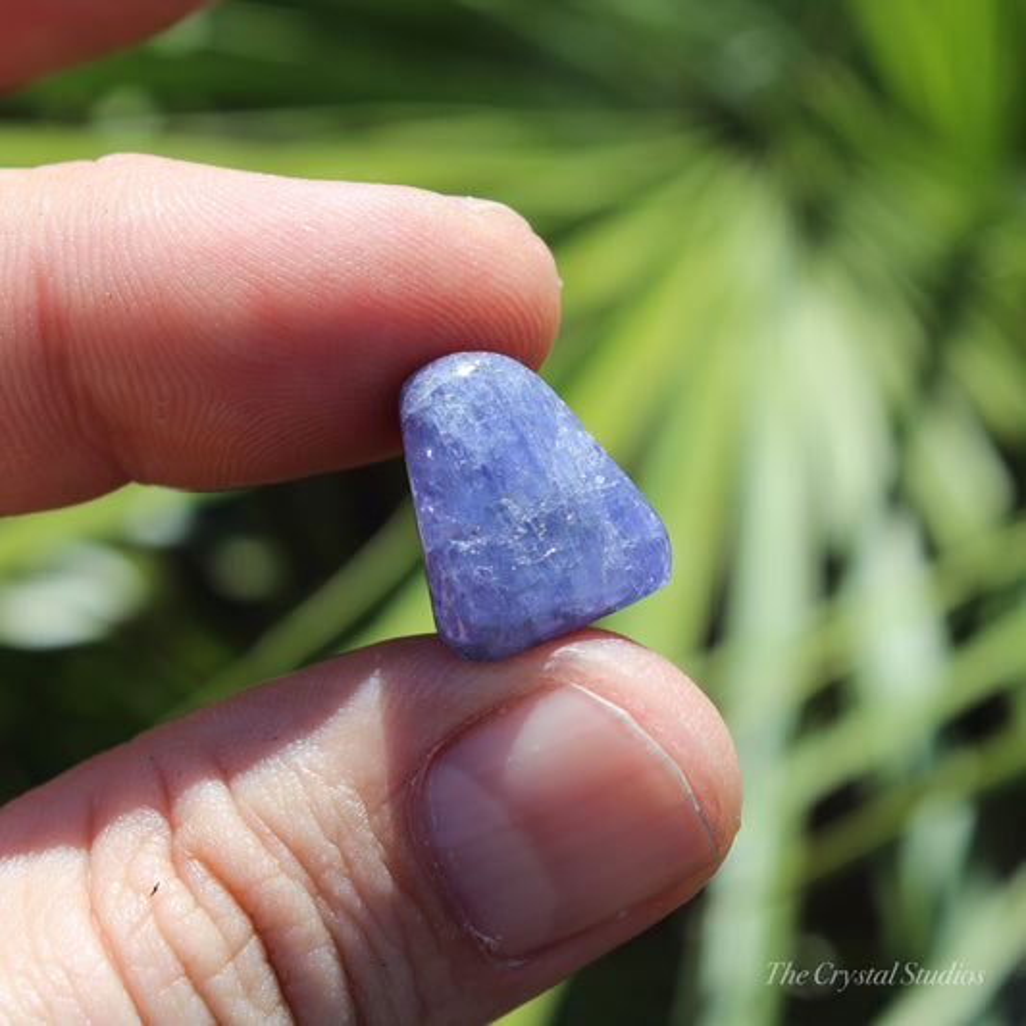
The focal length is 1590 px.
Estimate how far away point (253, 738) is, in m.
0.087
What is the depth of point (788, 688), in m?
0.115
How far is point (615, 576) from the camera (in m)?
0.087
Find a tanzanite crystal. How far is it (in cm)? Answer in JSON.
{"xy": [520, 511], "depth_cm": 8.6}
